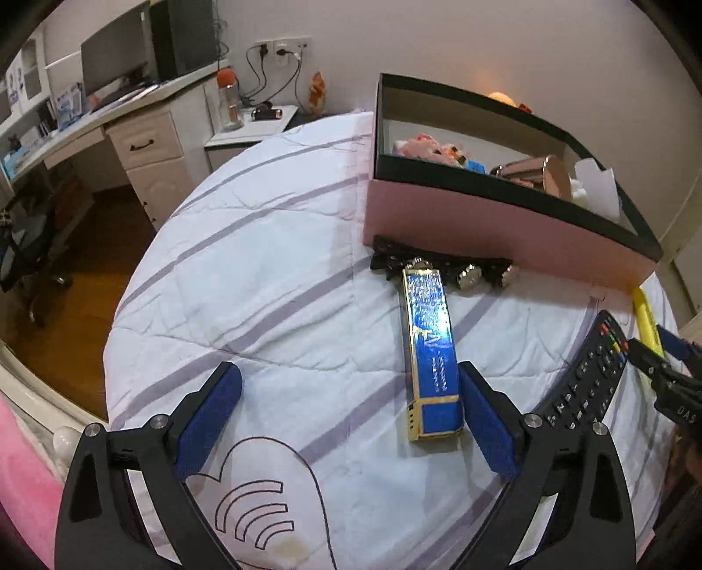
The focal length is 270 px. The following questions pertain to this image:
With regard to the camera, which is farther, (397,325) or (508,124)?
(508,124)

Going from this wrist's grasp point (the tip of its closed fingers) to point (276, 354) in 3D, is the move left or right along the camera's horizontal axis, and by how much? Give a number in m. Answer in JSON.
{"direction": "left", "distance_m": 0.030}

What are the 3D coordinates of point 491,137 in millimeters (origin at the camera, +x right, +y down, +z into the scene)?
(189, -195, 270)

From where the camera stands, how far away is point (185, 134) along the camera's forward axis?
0.685m

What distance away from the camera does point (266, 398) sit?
0.338 feet

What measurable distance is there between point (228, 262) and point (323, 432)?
0.339 feet

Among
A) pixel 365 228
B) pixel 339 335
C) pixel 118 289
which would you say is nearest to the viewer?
pixel 339 335

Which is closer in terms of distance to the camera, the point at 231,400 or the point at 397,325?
the point at 231,400

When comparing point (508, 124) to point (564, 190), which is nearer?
point (564, 190)

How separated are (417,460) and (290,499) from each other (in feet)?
0.172

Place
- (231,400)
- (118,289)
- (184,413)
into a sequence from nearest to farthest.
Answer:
(184,413), (231,400), (118,289)

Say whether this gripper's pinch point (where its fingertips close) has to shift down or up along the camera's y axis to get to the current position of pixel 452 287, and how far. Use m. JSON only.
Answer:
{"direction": "up", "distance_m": 0.035}

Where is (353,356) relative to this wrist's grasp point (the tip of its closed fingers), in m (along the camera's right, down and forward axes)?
(0.004, -0.005, -0.014)

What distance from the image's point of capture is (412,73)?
0.876m

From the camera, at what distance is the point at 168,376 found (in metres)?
0.103

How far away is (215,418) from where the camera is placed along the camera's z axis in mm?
81

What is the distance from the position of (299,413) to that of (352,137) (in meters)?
0.244

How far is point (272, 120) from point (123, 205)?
1.282m

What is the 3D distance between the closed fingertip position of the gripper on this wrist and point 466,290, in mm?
77

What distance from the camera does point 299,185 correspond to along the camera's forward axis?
0.614ft

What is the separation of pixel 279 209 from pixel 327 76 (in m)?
1.147

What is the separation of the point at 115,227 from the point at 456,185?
1865mm

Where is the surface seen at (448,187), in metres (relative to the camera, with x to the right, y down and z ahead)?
(0.052, -0.050, 0.120)

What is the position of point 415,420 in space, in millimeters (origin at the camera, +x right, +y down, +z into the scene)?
(27, 51, 93)

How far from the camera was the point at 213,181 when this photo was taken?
7.67 inches

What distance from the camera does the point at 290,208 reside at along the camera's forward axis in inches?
6.77

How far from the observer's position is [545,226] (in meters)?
0.123
